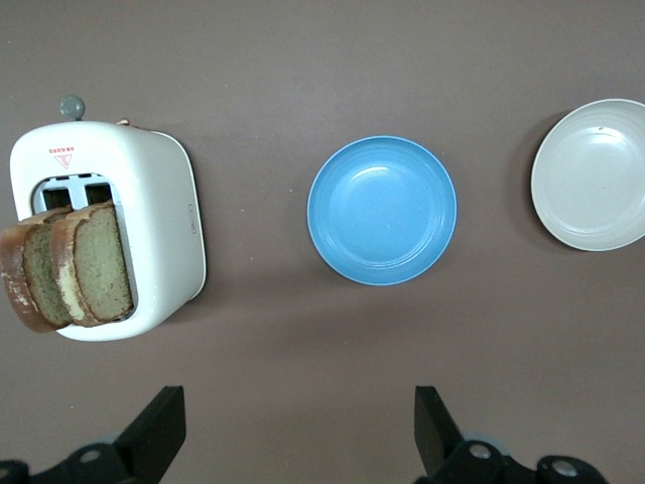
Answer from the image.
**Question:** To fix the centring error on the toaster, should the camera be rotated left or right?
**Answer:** left

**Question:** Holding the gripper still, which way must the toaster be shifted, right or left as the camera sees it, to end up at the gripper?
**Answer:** right

